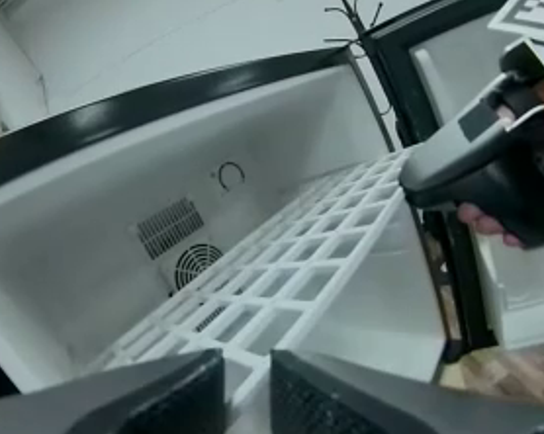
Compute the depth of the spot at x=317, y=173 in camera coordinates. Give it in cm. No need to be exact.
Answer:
about 40 centimeters
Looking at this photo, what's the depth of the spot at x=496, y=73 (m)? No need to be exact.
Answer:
about 0.25 meters
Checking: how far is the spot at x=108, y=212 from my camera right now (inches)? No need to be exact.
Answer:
about 12 inches
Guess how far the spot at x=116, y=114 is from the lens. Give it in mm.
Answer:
about 135 millimeters
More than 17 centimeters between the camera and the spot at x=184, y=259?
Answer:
yes
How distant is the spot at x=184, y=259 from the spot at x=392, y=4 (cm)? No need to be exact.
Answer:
about 237 centimeters
